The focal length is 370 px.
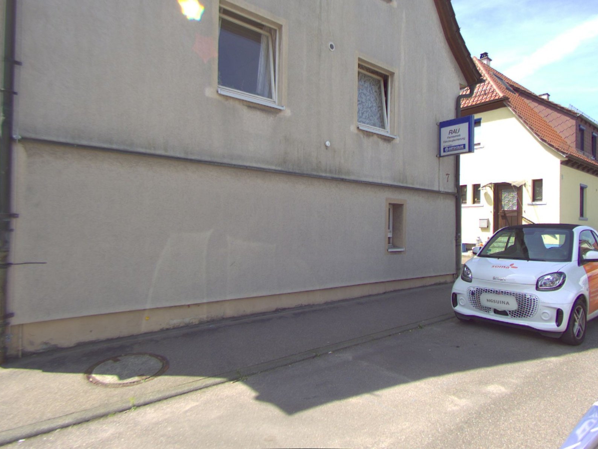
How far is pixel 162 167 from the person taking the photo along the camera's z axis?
479 centimetres

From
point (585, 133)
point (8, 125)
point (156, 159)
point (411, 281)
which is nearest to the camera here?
point (8, 125)

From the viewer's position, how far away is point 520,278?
4.95 m

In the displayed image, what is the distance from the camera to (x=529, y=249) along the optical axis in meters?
6.64

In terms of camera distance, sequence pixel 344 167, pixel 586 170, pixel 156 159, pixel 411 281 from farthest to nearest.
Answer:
pixel 586 170 > pixel 411 281 > pixel 344 167 > pixel 156 159

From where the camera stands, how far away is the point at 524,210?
14.5 meters

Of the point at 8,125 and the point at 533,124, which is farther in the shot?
the point at 533,124

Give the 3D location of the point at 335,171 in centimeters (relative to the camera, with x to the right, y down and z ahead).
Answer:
(66, -91, 666)

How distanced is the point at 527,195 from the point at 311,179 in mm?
12165

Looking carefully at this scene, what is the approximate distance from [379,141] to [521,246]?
10.7ft

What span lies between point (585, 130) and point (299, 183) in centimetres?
1790

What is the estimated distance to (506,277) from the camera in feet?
16.6

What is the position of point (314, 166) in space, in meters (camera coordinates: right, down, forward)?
(0.27, -0.96, 6.37)

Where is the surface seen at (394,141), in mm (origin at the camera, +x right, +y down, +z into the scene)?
(2000, -1650, 7648)

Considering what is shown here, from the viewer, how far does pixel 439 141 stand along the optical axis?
8630 millimetres

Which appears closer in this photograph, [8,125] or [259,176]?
[8,125]

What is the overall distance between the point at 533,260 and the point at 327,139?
3.69 m

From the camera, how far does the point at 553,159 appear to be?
13.8 m

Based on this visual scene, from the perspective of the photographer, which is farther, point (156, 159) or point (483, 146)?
point (483, 146)

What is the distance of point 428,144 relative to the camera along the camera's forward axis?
331 inches

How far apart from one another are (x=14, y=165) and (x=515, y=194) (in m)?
16.3

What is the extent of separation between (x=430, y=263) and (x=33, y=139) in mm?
7440

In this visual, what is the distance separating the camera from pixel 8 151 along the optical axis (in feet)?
12.4
